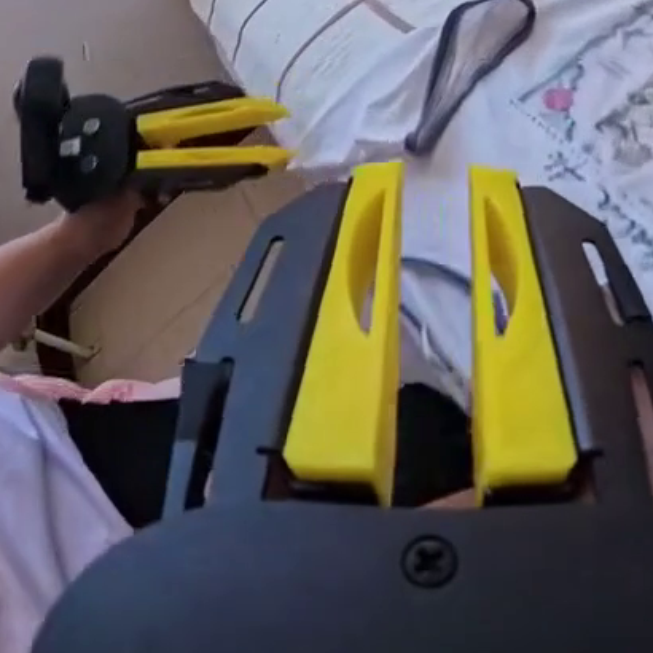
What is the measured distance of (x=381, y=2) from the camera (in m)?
0.353

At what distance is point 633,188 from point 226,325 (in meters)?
0.219

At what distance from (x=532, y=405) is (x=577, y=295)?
2.5 centimetres

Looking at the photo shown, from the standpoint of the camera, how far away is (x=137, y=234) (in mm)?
1506

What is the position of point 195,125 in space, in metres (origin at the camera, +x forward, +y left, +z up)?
(0.259, 0.087, 0.120)

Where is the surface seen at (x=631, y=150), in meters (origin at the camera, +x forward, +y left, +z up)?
(0.195, -0.169, 0.094)

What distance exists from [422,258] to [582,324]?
19.9 centimetres

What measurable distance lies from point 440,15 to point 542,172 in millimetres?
197

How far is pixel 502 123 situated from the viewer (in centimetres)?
24.6

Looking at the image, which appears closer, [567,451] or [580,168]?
[567,451]

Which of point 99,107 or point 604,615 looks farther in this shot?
point 99,107

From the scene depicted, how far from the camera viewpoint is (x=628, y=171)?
0.193 metres

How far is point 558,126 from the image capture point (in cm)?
22.4

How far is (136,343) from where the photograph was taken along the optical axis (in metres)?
1.330

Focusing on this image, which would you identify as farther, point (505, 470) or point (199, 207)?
point (199, 207)

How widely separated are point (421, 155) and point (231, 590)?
0.279 meters

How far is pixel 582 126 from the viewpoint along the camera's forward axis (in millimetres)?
215

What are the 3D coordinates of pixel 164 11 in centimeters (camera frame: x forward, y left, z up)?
(94.2, 46.5, 76.0)

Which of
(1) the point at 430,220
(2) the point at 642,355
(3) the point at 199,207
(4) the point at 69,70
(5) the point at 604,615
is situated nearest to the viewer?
(5) the point at 604,615

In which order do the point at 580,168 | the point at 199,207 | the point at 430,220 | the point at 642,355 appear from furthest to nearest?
the point at 199,207 > the point at 430,220 > the point at 580,168 > the point at 642,355

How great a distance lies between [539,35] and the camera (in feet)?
0.821

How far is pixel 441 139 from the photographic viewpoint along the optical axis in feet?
0.884
